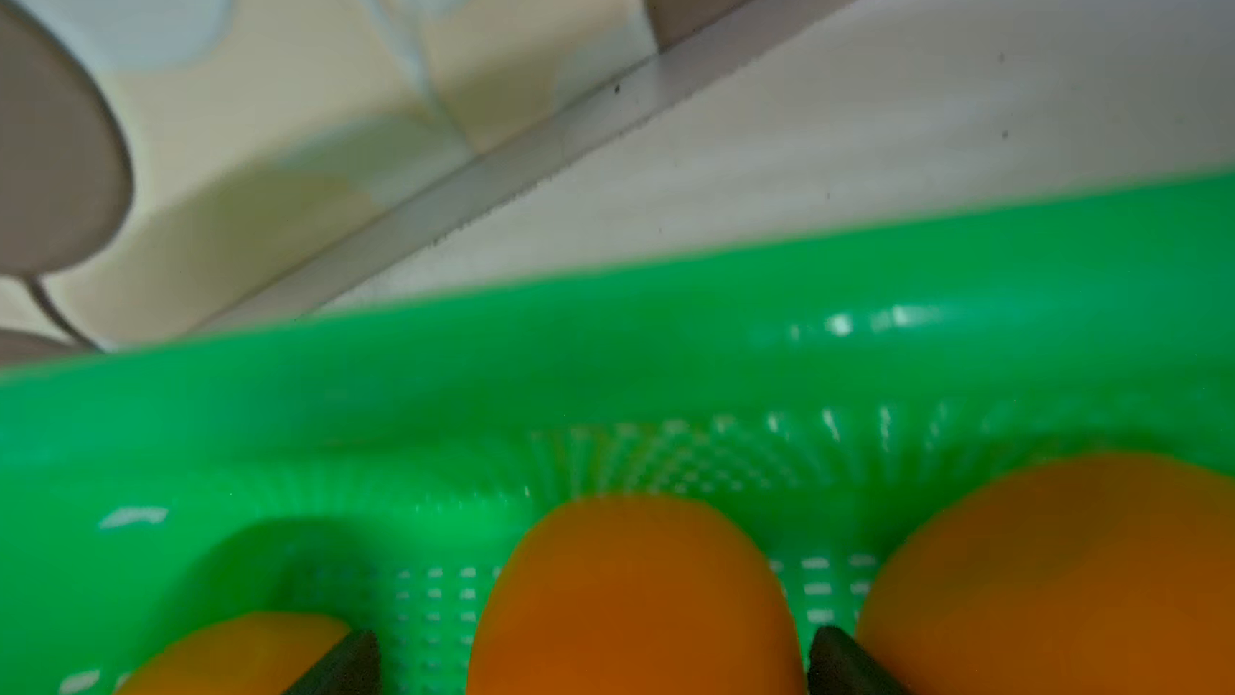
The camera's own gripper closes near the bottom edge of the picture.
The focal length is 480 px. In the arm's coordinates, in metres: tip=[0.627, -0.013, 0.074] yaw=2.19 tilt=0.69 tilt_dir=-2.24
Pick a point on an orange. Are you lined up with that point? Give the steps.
Orange: pixel (634, 680)
Spot straight below the gripper: (591, 660)
Offset right in the picture ≈ 0.010 m
Offset up in the picture ≈ 0.000 m
Picture right, in the arm's axes = (cos(yaw), sin(yaw)) = (cos(2.19), sin(2.19)) = (-0.580, 0.814)
Picture up, in the arm's axes = (-sin(yaw), cos(yaw)) = (-0.814, -0.580)
Move = offset right × picture right + offset up × picture up = 0.010 × (-0.580, 0.814) + 0.000 × (-0.814, -0.580) = (-0.006, 0.008) m
Goal = tip + move = (0.627, -0.013) + (-0.006, 0.008) = (0.621, -0.005) m
Distance to move = √((-0.006)² + 0.008²) = 0.010 m
Lined up (within 0.02 m)? 0.010 < 0.02, so yes
